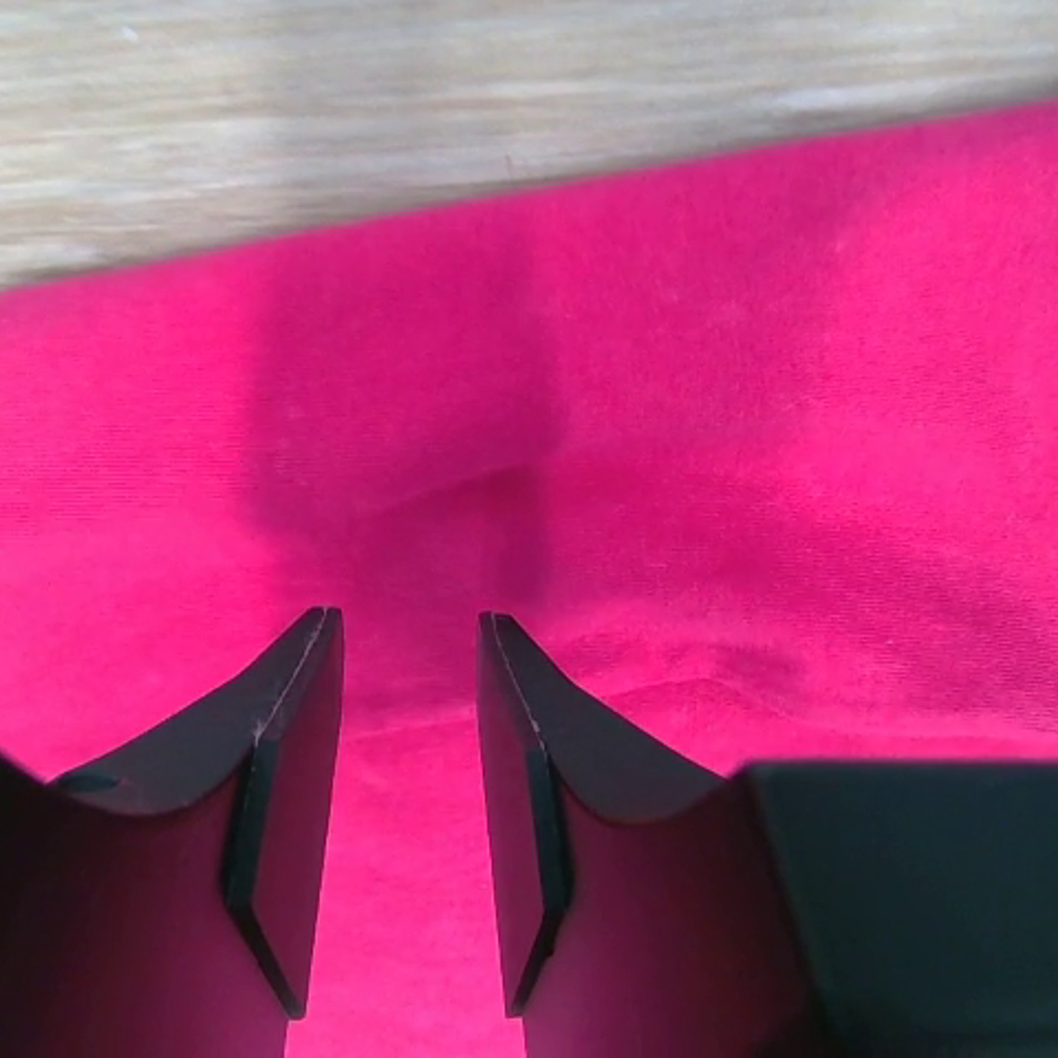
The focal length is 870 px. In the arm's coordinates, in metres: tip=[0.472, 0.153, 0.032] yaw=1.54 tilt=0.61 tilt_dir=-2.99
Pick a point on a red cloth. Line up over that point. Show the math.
Red cloth: pixel (761, 419)
Going straight down, the gripper lands at: (412, 609)
Gap right in the image: about 0.057 m
Gap up in the image: about 0.038 m
Image right, in the arm's axes = (cos(yaw), sin(yaw)) = (cos(1.54), sin(1.54)) = (0.031, 1.000)
Image up, in the arm's axes = (-sin(yaw), cos(yaw)) = (-1.000, 0.031)
Move = gap right * image right + gap up * image up = 0.057 * (0.031, 1.000) + 0.038 * (-1.000, 0.031) = (-0.036, 0.058) m
Goal = tip + move = (0.472, 0.153) + (-0.036, 0.058) = (0.436, 0.211) m
Length of the move = sqrt((-0.036)^2 + 0.058^2) = 0.068 m
Lined up to begin with (within 0.02 m)? 0.068 >= 0.02, so no
